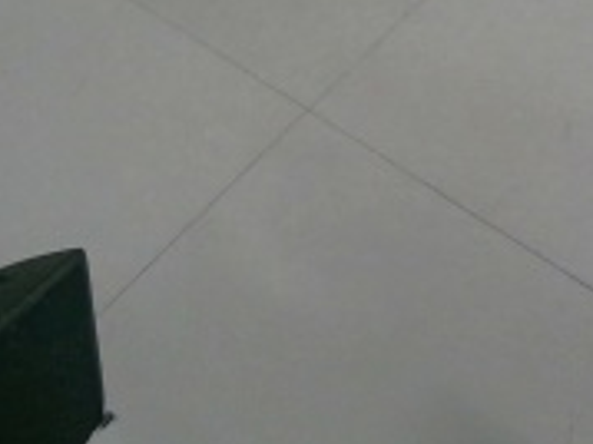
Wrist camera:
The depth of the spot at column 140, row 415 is 15.5 centimeters.
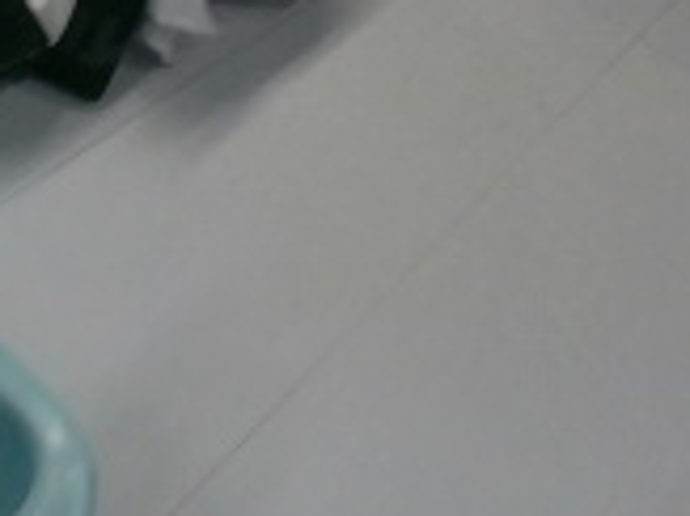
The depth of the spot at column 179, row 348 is 22.9 centimeters.
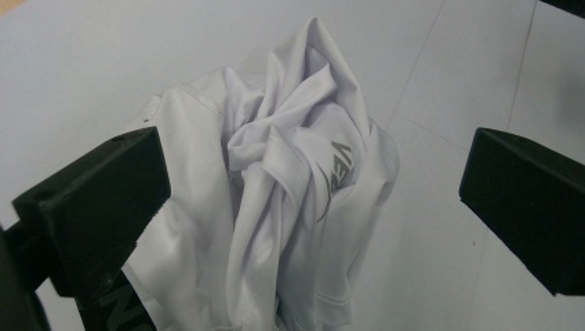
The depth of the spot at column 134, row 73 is 22.5 centimeters.
